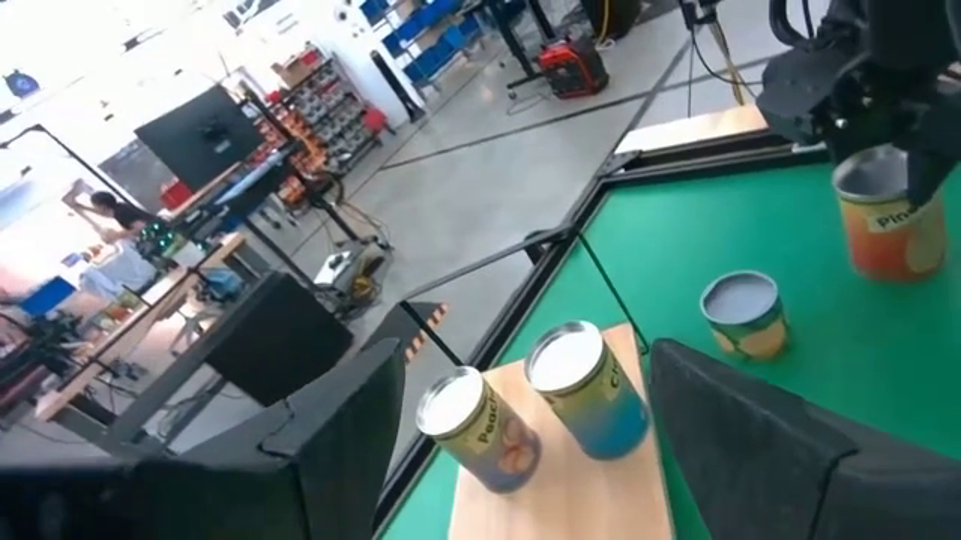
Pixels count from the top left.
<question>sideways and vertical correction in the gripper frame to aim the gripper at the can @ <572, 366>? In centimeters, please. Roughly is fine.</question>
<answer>right: 5 cm; down: 13 cm</answer>
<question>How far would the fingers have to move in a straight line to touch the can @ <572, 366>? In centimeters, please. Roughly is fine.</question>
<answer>26 cm</answer>
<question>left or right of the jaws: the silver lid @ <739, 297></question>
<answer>right</answer>
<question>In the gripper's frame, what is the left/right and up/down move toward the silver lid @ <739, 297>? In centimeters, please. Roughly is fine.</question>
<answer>right: 22 cm; down: 11 cm</answer>
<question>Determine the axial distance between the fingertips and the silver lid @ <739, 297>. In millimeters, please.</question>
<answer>302 mm</answer>
